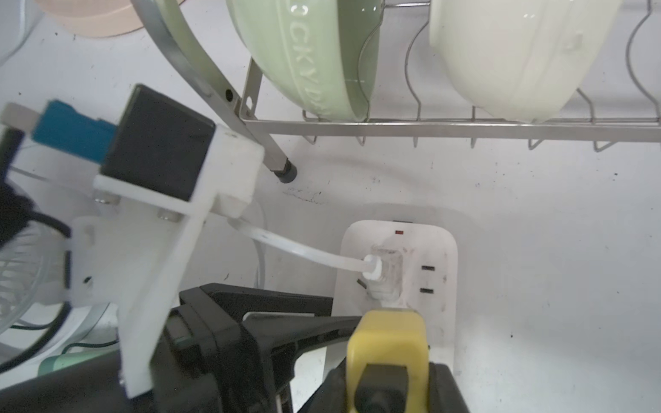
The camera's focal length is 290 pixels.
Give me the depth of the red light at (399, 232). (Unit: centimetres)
19.6

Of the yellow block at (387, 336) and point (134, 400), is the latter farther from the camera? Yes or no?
Yes.

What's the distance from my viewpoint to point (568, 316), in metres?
0.171

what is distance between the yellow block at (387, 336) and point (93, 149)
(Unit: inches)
4.4

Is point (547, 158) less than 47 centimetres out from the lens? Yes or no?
Yes.

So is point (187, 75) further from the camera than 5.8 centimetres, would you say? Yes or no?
Yes.

